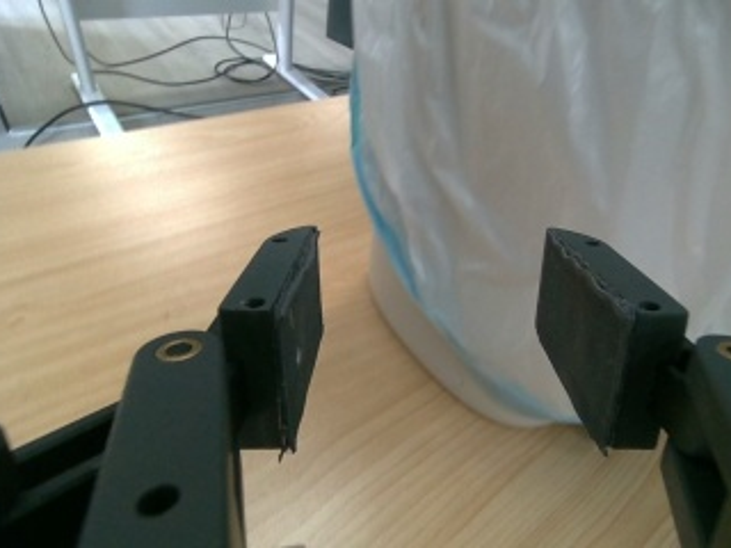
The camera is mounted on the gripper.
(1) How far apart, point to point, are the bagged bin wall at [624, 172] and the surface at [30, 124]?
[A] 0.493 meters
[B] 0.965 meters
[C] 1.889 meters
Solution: C
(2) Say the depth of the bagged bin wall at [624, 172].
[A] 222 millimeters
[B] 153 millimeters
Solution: B
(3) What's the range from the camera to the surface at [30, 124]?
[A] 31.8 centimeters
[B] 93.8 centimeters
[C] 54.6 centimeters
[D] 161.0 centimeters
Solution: D
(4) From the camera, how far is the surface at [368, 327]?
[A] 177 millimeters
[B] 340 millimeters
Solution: B
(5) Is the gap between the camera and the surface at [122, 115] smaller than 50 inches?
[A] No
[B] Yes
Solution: A
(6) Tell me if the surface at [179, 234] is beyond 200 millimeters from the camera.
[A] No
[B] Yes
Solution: B
